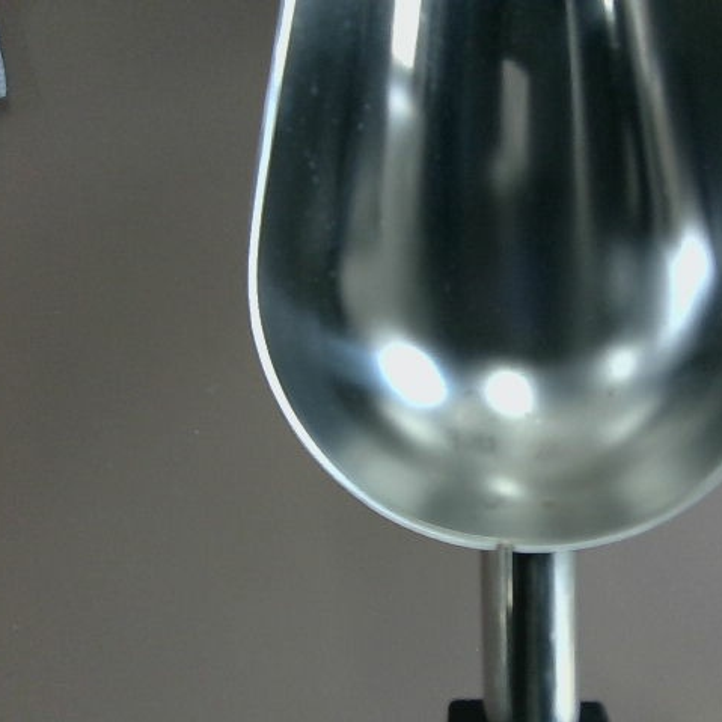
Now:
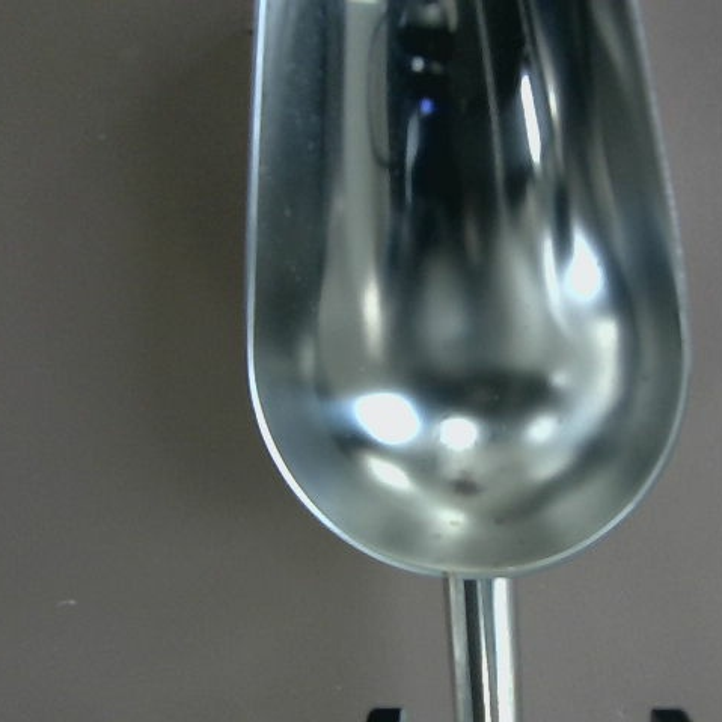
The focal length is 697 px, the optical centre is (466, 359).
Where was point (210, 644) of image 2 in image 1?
out of view
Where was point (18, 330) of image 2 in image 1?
[149, 556]
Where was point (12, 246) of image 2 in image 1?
[149, 509]
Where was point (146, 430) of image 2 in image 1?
[225, 604]
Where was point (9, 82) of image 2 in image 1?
[154, 424]
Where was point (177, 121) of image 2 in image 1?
[246, 433]
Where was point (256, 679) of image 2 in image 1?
out of view
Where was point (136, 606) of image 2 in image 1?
out of view
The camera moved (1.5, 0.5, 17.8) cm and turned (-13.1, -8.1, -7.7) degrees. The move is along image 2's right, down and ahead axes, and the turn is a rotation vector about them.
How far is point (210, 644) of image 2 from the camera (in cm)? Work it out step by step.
Match in image 1: out of view, so can't triangulate
Depth: about 22.9 cm
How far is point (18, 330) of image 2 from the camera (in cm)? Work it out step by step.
Match in image 1: (149, 556)
Lens distortion: small
Corrected for the turn = (149, 556) rotated by (13.1, 8.1, 7.7) degrees = (258, 352)
Disparity in x = 258 - 18 = 240 px
Pixels from centre = 258 - 466 = -208 px
Depth = (focal length * move right - pixels from centre * move ahead) / disparity = (697 * 1.5 - (-208) * 17.8) / 240 = (1045.5 - (-3702.4)) / 240 = 4747.9 / 240 = 19.8 cm
